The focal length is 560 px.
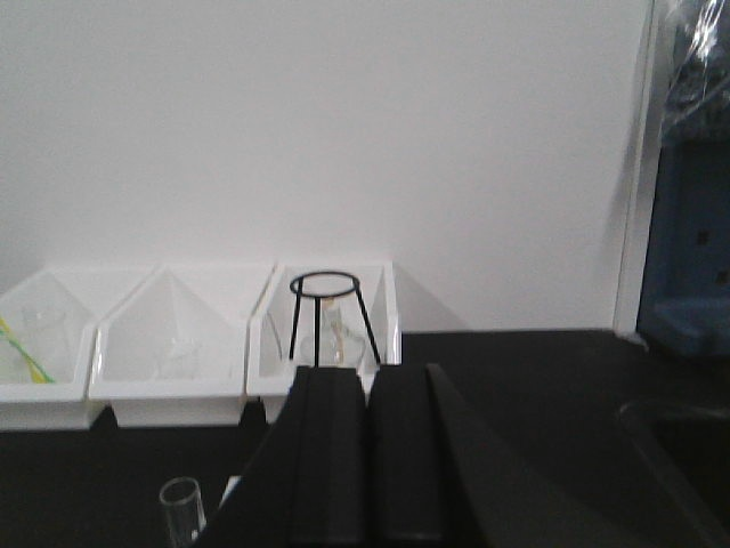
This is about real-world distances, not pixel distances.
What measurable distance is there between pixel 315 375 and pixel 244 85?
64.5 centimetres

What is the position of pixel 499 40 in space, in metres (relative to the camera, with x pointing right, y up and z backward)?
(0.159, 0.255, -0.675)

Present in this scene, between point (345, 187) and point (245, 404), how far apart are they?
295 millimetres

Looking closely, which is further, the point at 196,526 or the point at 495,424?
the point at 495,424

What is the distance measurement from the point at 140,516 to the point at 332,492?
502mm

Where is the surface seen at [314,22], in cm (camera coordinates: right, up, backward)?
(-5.9, 27.5, -67.0)

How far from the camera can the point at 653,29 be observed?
2.212 ft

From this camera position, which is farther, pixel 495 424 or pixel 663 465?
pixel 495 424

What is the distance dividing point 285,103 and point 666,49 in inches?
17.93

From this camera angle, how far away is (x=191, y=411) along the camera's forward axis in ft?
1.971

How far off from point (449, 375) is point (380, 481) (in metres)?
0.635

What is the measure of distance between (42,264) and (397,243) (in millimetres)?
483

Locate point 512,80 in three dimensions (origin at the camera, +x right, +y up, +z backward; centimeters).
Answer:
(18.0, 21.3, -69.1)

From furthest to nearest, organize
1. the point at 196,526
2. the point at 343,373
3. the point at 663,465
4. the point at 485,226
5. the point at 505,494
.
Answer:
the point at 485,226 > the point at 663,465 > the point at 196,526 > the point at 343,373 > the point at 505,494

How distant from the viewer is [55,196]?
0.744 meters

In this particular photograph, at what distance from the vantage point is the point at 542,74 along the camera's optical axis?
689mm

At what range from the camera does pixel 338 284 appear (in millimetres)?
694

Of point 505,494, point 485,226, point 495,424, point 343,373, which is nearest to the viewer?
point 505,494

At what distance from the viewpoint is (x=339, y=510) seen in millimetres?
72

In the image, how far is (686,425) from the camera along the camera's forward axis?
0.599 metres

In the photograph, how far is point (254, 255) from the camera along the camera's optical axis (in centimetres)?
77.0

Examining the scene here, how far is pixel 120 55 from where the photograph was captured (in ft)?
2.247
